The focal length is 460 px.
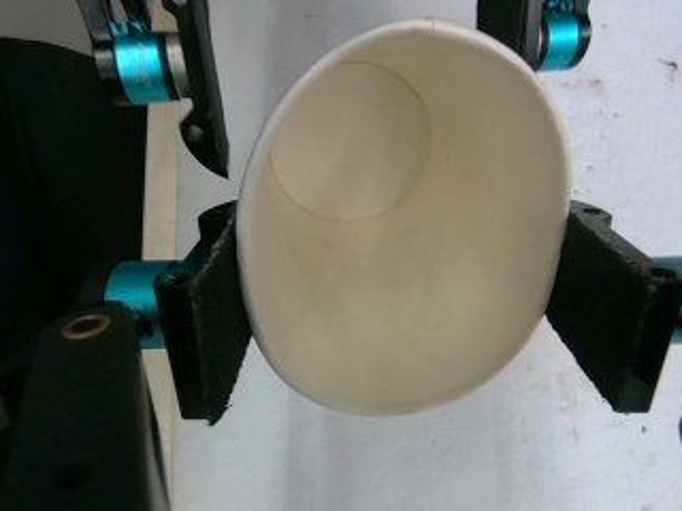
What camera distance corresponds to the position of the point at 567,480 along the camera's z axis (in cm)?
18.8

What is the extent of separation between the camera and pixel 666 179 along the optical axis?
0.746 feet

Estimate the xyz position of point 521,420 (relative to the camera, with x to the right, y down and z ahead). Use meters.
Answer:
(0.076, 0.070, 0.193)

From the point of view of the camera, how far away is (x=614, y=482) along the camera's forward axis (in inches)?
7.48

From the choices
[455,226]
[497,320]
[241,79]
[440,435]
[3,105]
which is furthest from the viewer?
[3,105]

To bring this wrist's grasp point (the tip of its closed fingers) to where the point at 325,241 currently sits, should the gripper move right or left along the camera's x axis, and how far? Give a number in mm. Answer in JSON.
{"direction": "left", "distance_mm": 19}

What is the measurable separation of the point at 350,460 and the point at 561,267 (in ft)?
0.401

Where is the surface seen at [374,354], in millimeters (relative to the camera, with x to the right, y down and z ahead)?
(8, 24, 111)

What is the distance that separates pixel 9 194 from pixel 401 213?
260 millimetres

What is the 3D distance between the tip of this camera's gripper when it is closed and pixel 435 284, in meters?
0.023

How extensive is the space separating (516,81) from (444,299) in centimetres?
6.0

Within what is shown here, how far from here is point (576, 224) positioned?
3.76 inches

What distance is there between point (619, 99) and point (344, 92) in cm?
18.7

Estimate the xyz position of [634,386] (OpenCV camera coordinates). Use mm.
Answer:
(52, 23, 80)

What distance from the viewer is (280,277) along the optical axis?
0.345ft

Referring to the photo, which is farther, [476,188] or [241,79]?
[241,79]

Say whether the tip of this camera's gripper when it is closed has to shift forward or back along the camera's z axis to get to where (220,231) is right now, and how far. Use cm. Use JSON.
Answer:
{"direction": "back", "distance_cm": 2.1}

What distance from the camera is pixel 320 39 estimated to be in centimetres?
22.8

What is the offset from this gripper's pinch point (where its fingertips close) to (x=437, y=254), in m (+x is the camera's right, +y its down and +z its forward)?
(0.015, -0.007, 0.024)

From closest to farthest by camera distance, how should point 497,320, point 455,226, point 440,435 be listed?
point 497,320, point 455,226, point 440,435

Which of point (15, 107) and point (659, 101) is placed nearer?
point (659, 101)

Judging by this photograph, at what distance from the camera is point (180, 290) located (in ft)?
0.245

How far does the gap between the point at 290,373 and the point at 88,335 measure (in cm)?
3.9

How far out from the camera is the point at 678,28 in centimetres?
25.2

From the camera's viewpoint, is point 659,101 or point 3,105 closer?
point 659,101

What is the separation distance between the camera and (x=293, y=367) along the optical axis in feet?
0.316

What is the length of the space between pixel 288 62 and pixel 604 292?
186 millimetres
